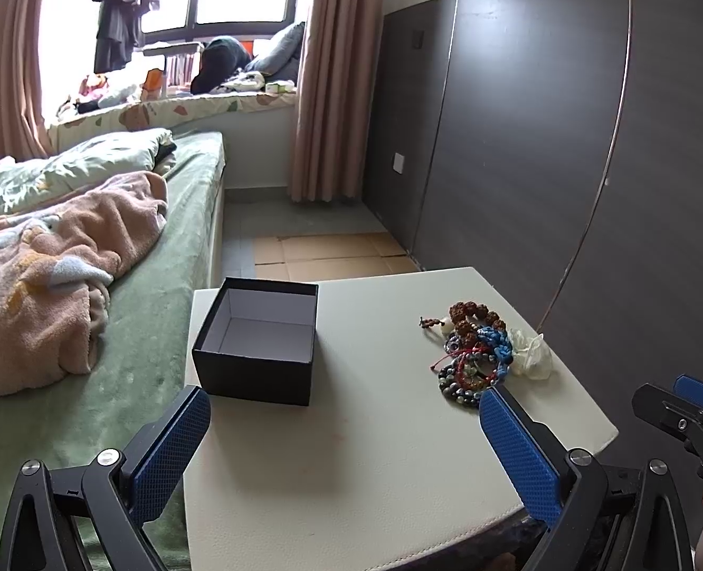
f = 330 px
### How far would I have to move to get from the open black box near (259, 341) to point (331, 257) in a straight line? In centimeters, please. Just the number. If it isn't there, say "absent".
105.3

### Compute the depth of point (124, 82) in camera coordinates. In centimeters, please. Just the number.
159.3

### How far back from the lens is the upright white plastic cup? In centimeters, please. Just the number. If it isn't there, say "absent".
absent

